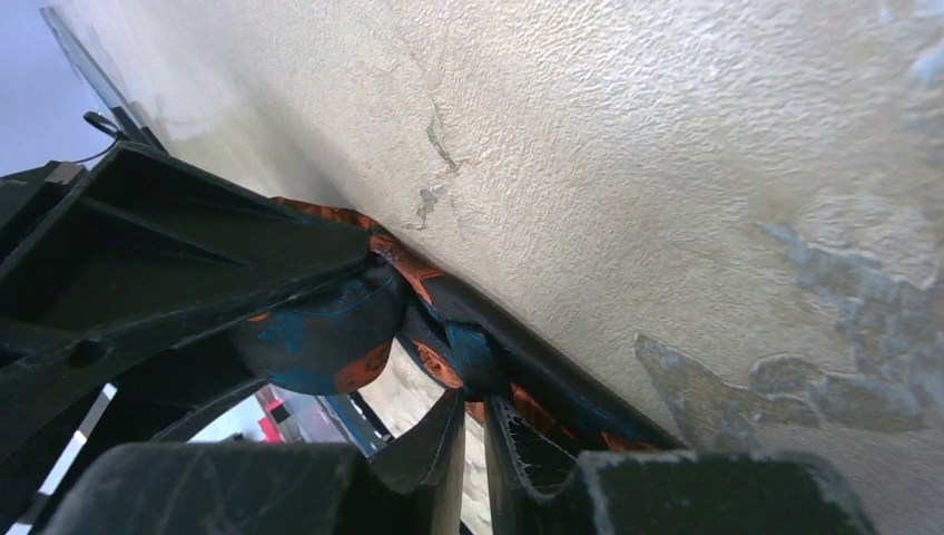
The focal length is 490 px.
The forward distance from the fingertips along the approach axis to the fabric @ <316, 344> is 0.6 inches.
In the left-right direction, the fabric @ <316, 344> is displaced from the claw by 2.0 inches left.
